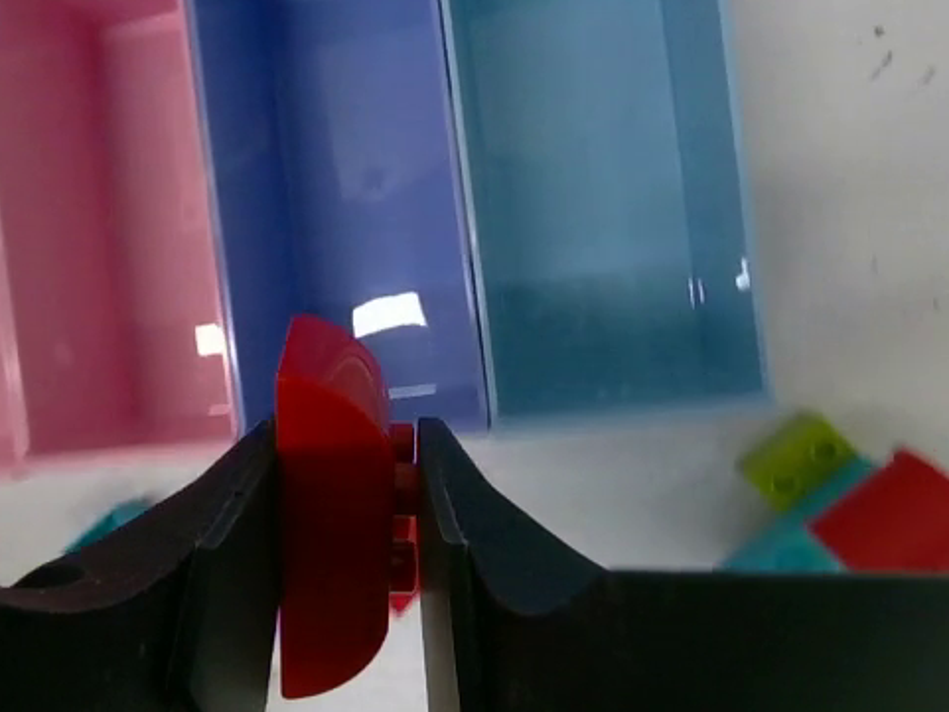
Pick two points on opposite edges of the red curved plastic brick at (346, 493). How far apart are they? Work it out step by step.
Actual size ~ 6.0 cm
Edges: (343, 327), (351, 680)
Apparent size = sqrt((351 - 343)**2 + (680 - 327)**2) = 353 px
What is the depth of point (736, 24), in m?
0.264
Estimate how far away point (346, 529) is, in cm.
12.2
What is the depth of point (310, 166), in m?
0.290
